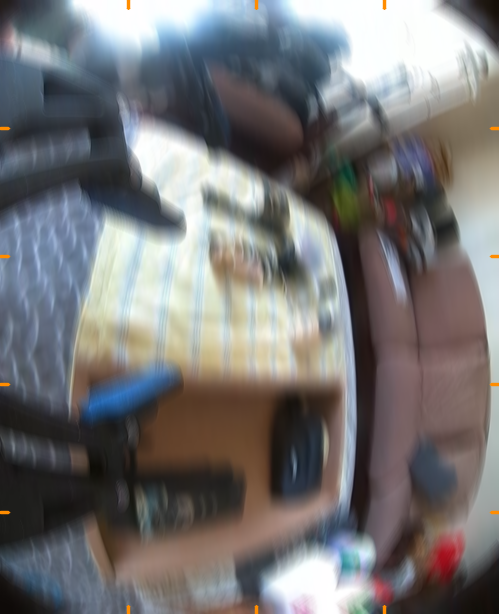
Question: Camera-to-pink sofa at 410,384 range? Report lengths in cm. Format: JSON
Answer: {"answer_cm": 84.6}

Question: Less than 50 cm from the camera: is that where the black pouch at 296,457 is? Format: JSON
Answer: {"answer": true}

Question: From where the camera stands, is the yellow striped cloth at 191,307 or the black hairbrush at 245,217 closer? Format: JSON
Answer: {"answer": "yellow striped cloth"}

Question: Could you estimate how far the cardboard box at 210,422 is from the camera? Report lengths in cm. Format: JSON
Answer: {"answer_cm": 27.8}

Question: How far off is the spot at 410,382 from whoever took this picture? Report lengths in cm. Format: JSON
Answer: {"answer_cm": 85.4}

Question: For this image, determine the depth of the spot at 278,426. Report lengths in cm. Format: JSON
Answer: {"answer_cm": 32.3}

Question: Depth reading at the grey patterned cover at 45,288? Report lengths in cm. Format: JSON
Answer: {"answer_cm": 19.5}

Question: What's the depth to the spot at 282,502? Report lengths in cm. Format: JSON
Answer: {"answer_cm": 27.4}

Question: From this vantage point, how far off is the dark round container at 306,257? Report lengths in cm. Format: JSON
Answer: {"answer_cm": 41.2}

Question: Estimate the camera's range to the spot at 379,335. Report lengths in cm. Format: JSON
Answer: {"answer_cm": 90.5}

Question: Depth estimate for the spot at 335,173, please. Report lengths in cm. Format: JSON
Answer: {"answer_cm": 139.4}

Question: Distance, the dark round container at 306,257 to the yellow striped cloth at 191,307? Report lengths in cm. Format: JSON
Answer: {"answer_cm": 22.8}

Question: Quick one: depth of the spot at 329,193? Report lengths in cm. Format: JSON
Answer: {"answer_cm": 146.9}

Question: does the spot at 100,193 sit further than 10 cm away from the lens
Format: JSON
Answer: {"answer": false}

